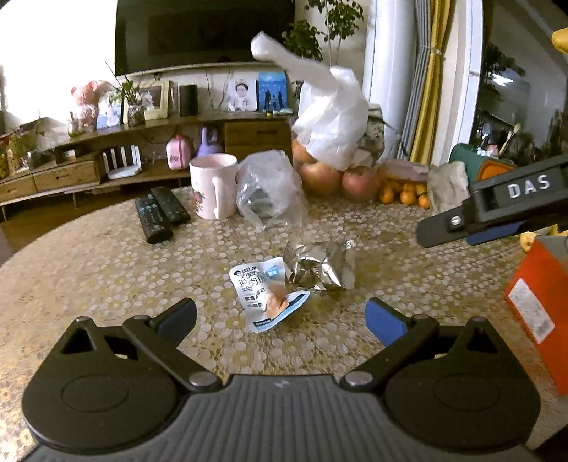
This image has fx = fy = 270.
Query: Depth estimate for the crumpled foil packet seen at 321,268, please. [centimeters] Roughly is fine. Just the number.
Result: 29
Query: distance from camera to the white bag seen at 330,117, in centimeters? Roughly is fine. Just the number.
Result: 40
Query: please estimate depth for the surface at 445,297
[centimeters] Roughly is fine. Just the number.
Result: 31
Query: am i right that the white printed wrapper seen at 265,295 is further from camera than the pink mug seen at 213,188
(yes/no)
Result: No
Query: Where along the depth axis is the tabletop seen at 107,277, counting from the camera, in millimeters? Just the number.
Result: 309
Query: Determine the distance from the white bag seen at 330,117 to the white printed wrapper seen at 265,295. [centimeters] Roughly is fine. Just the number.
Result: 30
